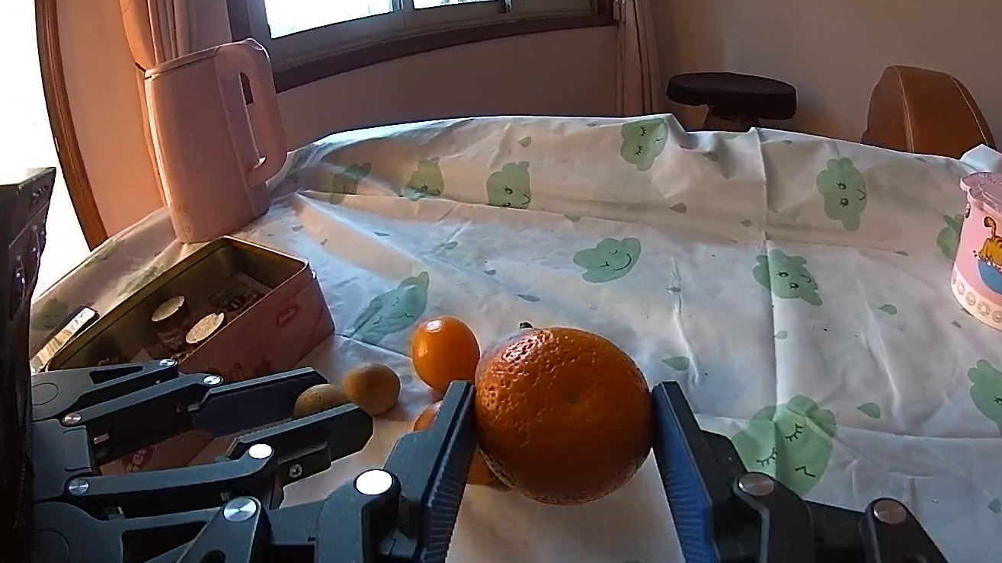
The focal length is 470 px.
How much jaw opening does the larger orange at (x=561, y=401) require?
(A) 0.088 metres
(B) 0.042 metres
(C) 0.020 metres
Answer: B
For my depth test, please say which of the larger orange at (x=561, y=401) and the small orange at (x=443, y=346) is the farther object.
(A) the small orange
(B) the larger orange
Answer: A
